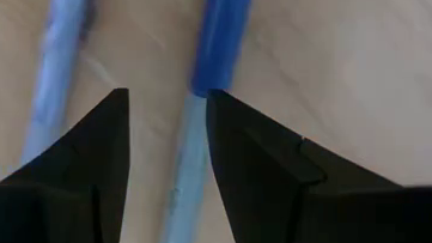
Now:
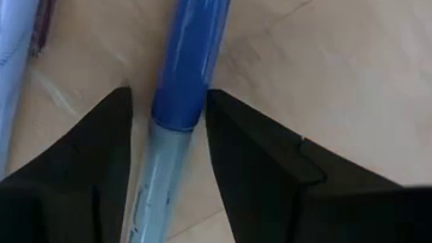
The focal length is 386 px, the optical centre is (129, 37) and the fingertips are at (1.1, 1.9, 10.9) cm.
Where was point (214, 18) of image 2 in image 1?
[241, 4]
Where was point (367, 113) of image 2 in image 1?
[379, 81]
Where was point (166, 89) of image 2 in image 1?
[200, 66]
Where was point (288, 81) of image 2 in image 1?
[305, 54]
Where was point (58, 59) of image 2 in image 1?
[102, 40]
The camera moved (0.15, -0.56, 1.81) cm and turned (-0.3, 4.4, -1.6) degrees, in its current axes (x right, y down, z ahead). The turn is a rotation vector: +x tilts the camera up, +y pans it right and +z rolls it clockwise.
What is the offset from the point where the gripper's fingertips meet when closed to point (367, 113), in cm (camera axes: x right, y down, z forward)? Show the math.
In image 1: (379, 81)
Lens distortion: small
Without the rotation = (379, 81) rotated by (0.3, -4.4, 1.6) degrees = (337, 83)
Parallax in x = 337 - 367 = -30 px
Pixels from centre = 337 - 129 = 208 px
Depth = (focal length · move right - pixels from centre · move ahead) / parallax = (386 · 0.15 - 208 · 1.81) / (-30) = (57.9 - 376.48) / (-30) = -318.58 / (-30) = 10.6 cm
Right of the camera = (x - centre x) · depth / focal length = (367 - 129) · 10.6 / 386 = 6.5 cm
Down from the camera = (y - centre y) · depth / focal length = (113 - 37) · 10.6 / 386 = 2.1 cm
Offset = (right, down, depth) - fingertips = (6.5, 2.1, 10.6) - (1.1, 1.9, 10.9) = (5.4, 0.2, -0.3) cm
Would closing now pinch that exact spot? no
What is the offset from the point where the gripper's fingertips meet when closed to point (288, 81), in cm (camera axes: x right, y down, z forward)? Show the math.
In image 1: (305, 54)
Lens distortion: small
Without the rotation = (305, 54) rotated by (0.3, -4.4, 1.6) degrees = (270, 56)
Parallax in y = 56 - 81 = -25 px
Pixels from centre = 56 - 37 = 19 px
Depth = (focal length · move down - pixels from centre · move ahead) / parallax = (386 · (-0.56) - 19 · 1.81) / (-25) = (-216.16 - 34.39) / (-25) = -250.55 / (-25) = 10.0 cm
Right of the camera = (x - centre x) · depth / focal length = (288 - 129) · 10.0 / 386 = 4.1 cm
Down from the camera = (y - centre y) · depth / focal length = (81 - 37) · 10.0 / 386 = 1.1 cm
Offset = (right, down, depth) - fingertips = (4.1, 1.1, 10.0) - (1.1, 1.9, 10.9) = (3.0, -0.8, -0.9) cm
Would closing now pinch that exact spot? maybe
